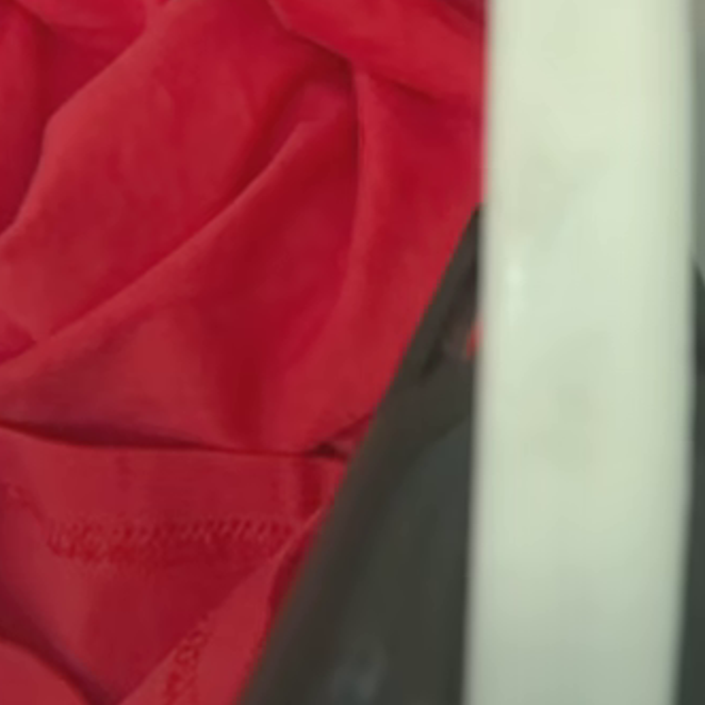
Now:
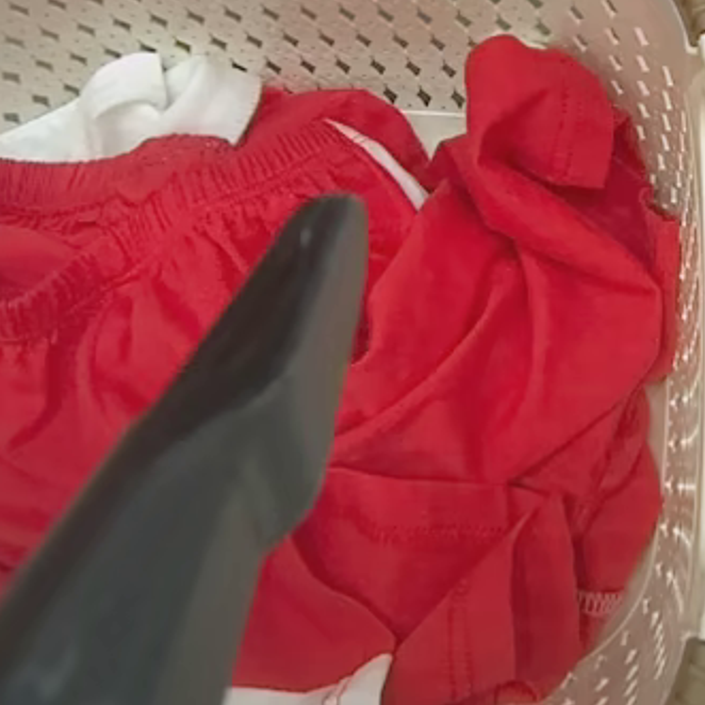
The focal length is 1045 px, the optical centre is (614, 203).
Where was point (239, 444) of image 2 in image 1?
on the gripper
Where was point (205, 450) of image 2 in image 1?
on the gripper
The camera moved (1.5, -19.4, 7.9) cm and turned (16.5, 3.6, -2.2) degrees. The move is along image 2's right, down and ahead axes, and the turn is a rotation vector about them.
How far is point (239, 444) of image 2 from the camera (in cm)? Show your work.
Match in image 1: it moves with the camera, so can't triangulate
Depth ≈ 8.1 cm
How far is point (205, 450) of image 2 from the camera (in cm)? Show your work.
Match in image 1: it moves with the camera, so can't triangulate
Depth ≈ 7.9 cm
